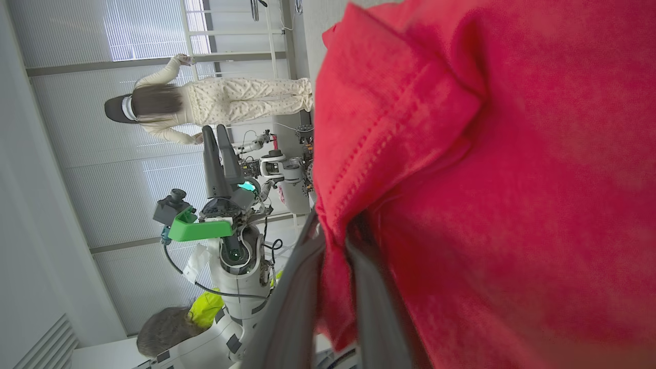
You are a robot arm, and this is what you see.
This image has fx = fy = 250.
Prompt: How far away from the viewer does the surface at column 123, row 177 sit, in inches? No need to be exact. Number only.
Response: 97

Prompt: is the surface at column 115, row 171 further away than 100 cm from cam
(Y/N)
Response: Y

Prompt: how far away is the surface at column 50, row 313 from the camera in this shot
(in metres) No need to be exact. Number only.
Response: 2.26

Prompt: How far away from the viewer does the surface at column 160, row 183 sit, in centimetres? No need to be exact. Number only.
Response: 253

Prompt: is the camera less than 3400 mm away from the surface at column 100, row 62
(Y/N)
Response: Y

